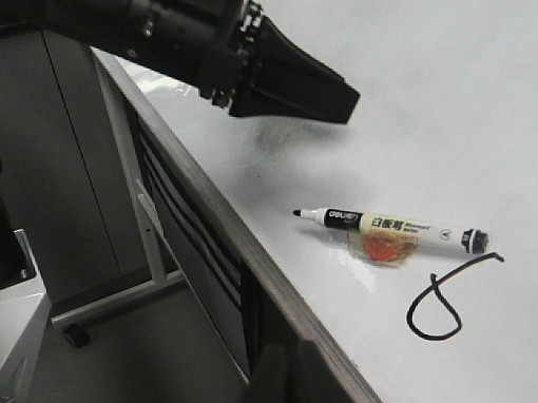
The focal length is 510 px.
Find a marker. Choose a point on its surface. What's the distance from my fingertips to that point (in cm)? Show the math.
Where the fingertips would meet: pixel (294, 382), depth ~ 11.7 cm
Marker: pixel (461, 240), depth ~ 31.4 cm
Forward = object depth - fingertip depth = 31.4 - 11.7 = 19.7 cm
Right of the fingertips ~ 10.3 cm
Down from the fingertips ~ -3.3 cm
Straight-line distance = sqrt(forward**2 + right**2 + down**2) = sqrt(19.7**2 + 10.3**2 + (-3.3)**2) = 22.5 cm
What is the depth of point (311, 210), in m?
0.410
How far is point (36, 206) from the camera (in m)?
1.124
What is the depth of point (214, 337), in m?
1.367
